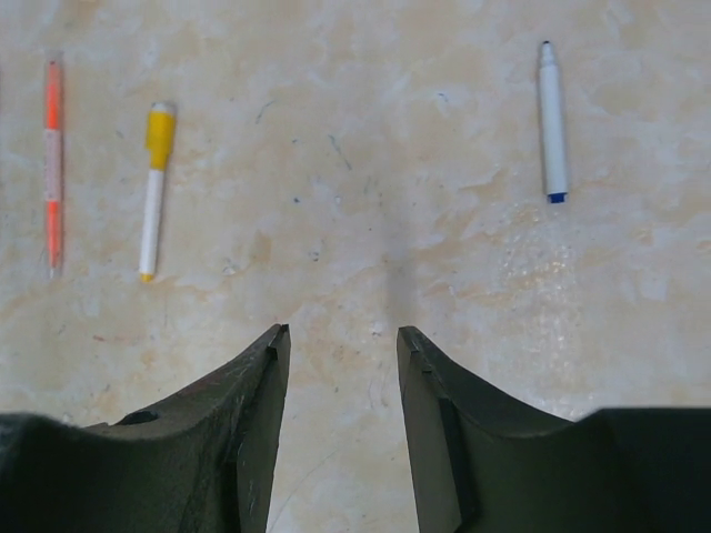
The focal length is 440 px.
Q1. Where along the depth axis is the spot at pixel [569, 237], counting from the camera in m?
A1. 0.234

Q2. I need to know if the spot at pixel [249, 81] is closer than 0.41m to the camera. True or false?
A2. True

Q3. Camera-wise, the spot at pixel [83, 453] or the spot at pixel [503, 127], which is closer?
A3. spot at pixel [83, 453]

Q4. What distance is the spot at pixel [243, 149] from the camera at in m?
A4. 0.270

Q5. From the camera, how far is the spot at pixel [308, 113] in m?
A5. 0.260

Q6. How far is the spot at pixel [433, 106] from where the picture was taken in m?
A6. 0.244

Q7. Please give distance of the spot at pixel [249, 81] from the spot at pixel [83, 453]. Measure in m.
A7. 0.266

